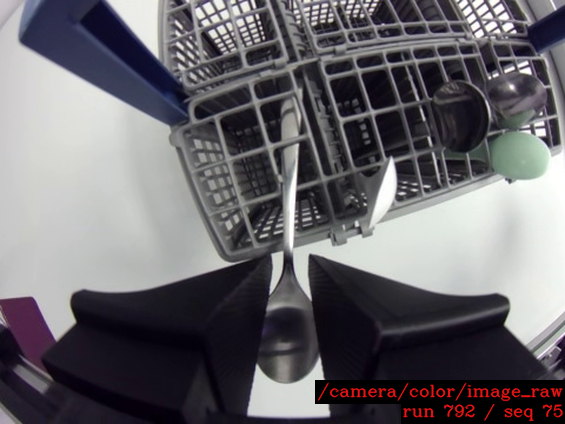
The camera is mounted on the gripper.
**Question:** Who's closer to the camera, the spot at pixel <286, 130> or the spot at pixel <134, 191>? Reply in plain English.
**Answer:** It looks like the spot at pixel <286, 130> is nearer.

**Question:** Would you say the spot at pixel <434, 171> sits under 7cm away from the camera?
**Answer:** no

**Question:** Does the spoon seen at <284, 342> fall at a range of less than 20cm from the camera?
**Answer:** yes

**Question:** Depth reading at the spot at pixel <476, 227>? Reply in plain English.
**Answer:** It's 22.5cm away.

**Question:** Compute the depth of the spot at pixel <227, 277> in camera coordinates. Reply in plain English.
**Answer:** 7.1cm from the camera.

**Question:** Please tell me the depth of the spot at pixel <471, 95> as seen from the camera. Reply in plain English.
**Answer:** The depth is 6.7cm.

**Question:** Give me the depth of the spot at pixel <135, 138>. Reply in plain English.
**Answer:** Its depth is about 22.8cm.

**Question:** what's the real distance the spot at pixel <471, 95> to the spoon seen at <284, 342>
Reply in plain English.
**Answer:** Close to 11.6cm.

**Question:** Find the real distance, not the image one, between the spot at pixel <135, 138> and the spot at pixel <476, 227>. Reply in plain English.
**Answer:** The distance is about 35.7cm.

